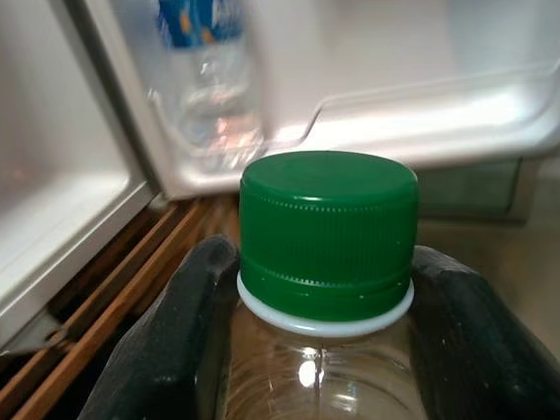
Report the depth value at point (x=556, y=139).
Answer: 27.9cm.
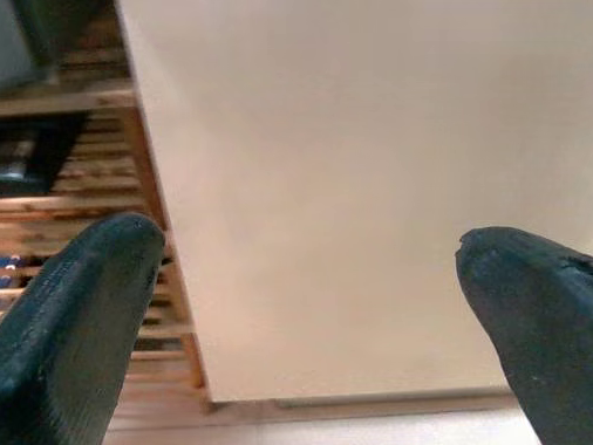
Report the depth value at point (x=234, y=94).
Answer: 36.8cm.
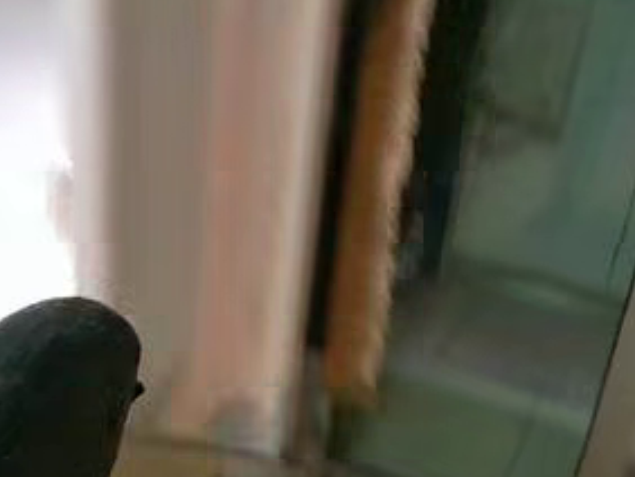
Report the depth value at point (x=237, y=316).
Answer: 26.9cm.
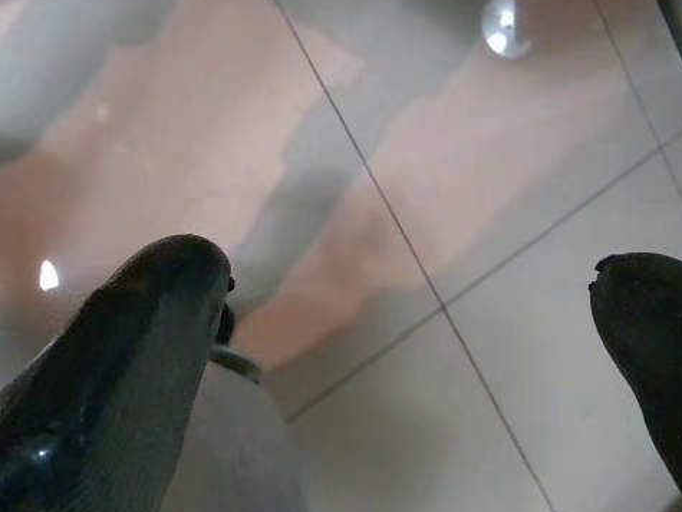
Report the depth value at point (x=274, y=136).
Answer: 64.0cm.
